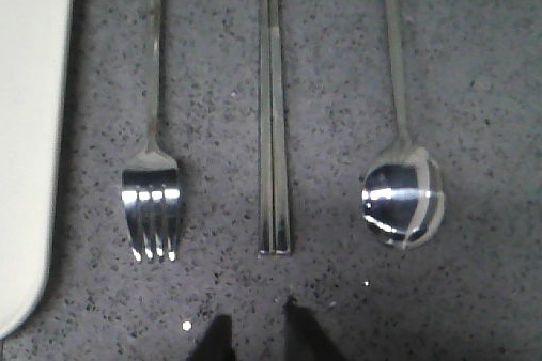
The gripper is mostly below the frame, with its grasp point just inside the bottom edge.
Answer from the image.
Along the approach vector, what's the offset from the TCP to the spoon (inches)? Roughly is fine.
Approximately 5 inches.
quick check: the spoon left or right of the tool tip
Hmm, right.
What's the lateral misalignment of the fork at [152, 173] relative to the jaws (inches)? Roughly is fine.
2 inches to the left or so.
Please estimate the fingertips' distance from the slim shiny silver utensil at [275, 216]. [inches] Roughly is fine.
5 inches away.
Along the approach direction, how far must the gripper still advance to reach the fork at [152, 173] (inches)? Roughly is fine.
5 inches more.
